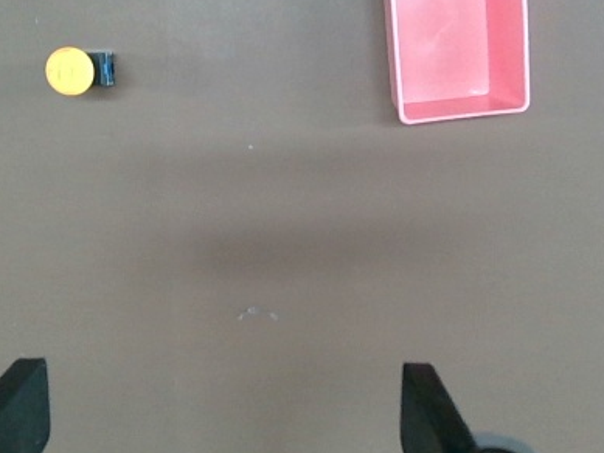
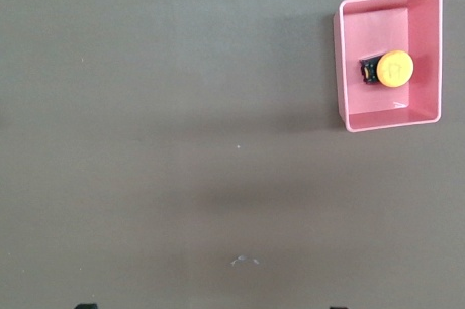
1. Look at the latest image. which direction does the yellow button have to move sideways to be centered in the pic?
left
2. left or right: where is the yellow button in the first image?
left
